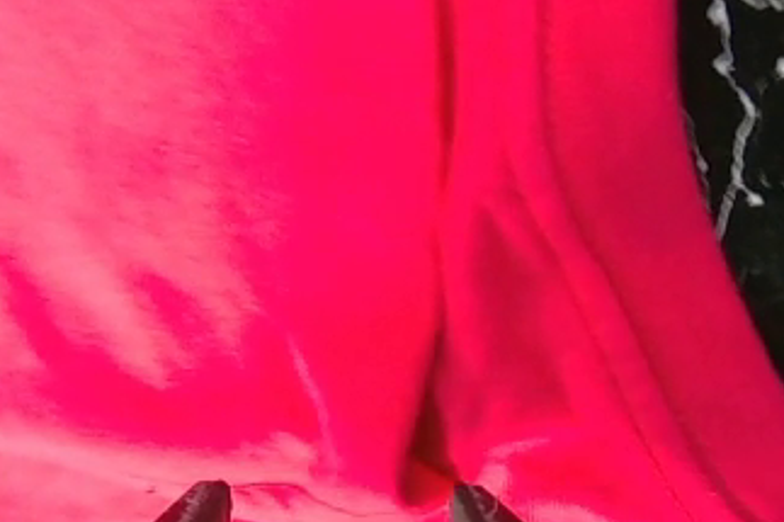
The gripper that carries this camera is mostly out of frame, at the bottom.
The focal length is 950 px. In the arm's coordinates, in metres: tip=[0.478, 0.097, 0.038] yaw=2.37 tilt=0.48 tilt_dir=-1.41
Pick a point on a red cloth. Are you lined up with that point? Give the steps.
Red cloth: at (86, 151)
Spot straight below the gripper: (366, 454)
Error right in the picture ≈ -0.054 m
Error up in the picture ≈ 0.042 m
Picture right, in the arm's axes = (cos(yaw), sin(yaw)) = (cos(2.37), sin(2.37)) = (-0.717, 0.697)
Picture up, in the arm's axes = (-sin(yaw), cos(yaw)) = (-0.697, -0.717)
Move = error right × picture right + error up × picture up = -0.054 × (-0.717, 0.697) + 0.042 × (-0.697, -0.717) = (0.009, -0.068) m
Goal = tip + move = (0.478, 0.097) + (0.009, -0.068) = (0.487, 0.029) m
Distance to move = √(0.009² + (-0.068)²) = 0.069 m
Lined up (within 0.02 m)? 0.069 ≥ 0.02, so no
